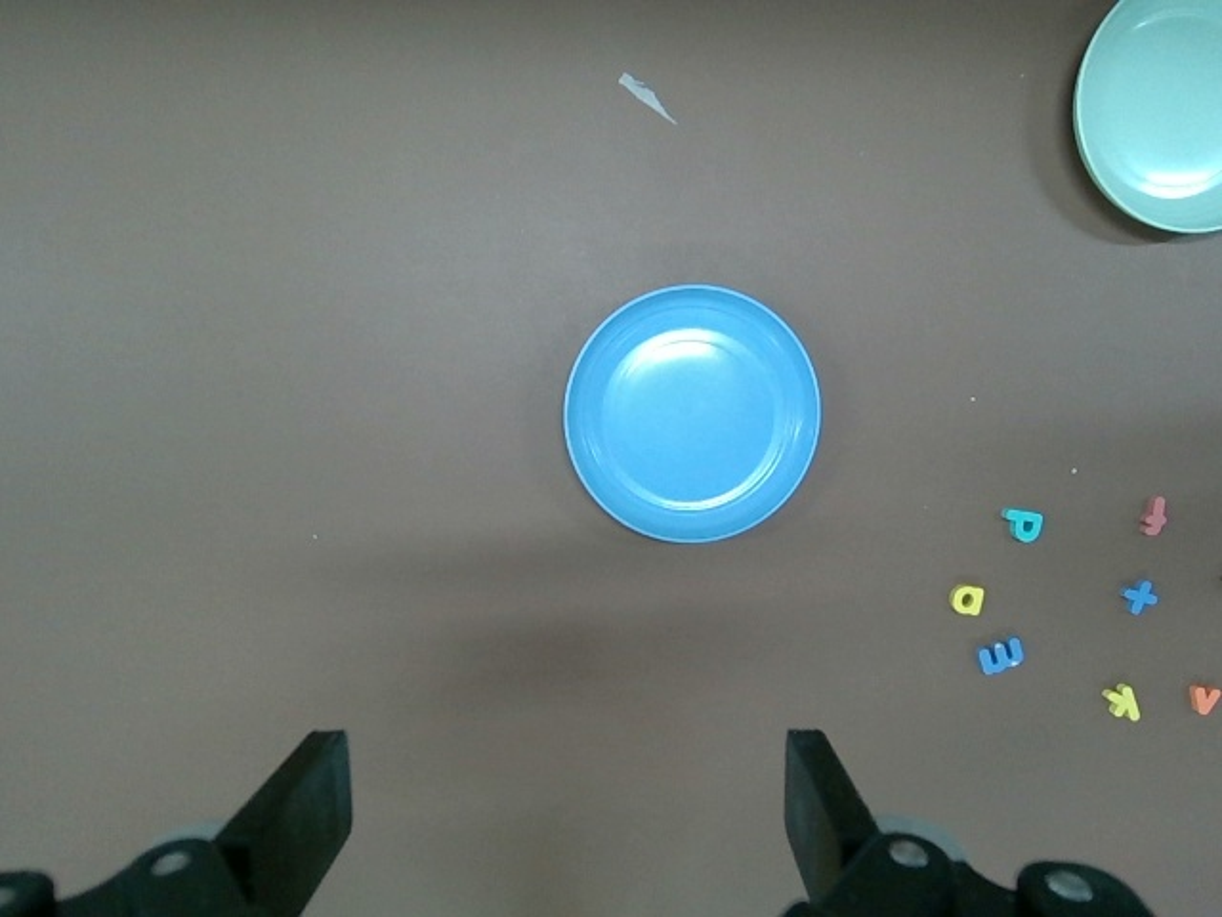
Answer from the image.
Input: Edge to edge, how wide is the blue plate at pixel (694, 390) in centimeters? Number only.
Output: 19.7
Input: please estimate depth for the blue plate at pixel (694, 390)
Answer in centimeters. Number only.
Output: 58.0
